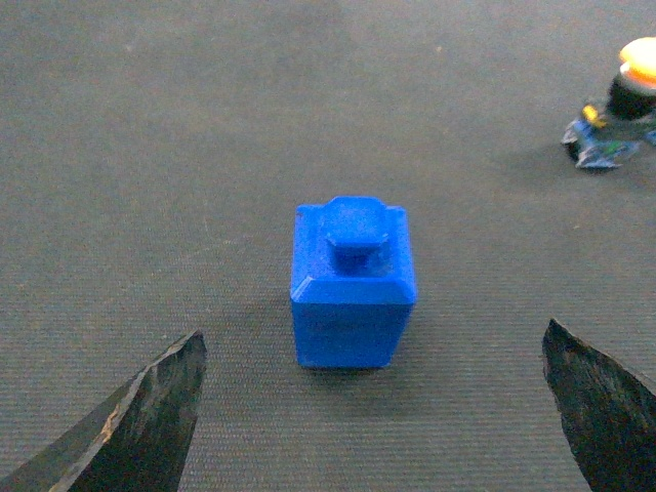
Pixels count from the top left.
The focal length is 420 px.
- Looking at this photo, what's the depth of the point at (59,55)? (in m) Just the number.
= 0.368
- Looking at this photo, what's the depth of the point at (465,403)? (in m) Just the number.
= 0.199
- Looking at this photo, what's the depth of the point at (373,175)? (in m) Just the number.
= 0.288
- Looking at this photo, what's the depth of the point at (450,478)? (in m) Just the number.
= 0.180
